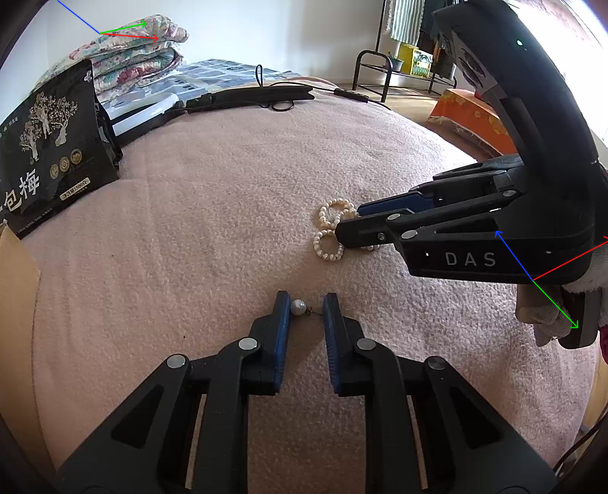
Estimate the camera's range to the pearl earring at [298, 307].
Approx. 11.9cm
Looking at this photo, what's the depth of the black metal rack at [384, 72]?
Approx. 133.2cm
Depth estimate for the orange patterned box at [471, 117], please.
Approx. 105.3cm
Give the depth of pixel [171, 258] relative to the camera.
Approx. 13.6cm
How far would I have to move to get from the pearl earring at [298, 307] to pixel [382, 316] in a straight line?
Approx. 4.8cm
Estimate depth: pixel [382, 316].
Approx. 12.3cm
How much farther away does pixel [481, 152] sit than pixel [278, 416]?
Approx. 103.9cm
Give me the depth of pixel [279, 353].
Approx. 7.7cm
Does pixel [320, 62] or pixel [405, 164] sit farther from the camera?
Pixel [320, 62]
